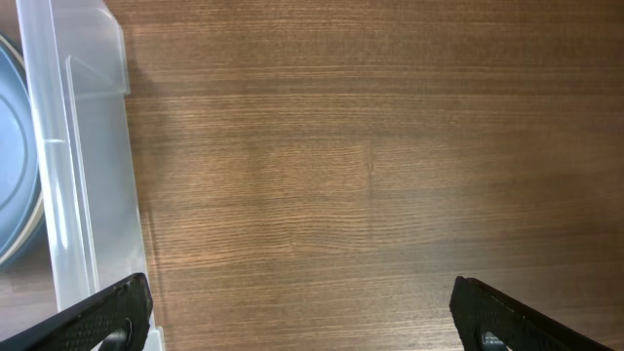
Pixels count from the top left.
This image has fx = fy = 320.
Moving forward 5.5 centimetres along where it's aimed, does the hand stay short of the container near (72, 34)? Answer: yes
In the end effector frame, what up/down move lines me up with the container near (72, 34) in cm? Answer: up 7.0
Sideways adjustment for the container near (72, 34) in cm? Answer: left 12.5
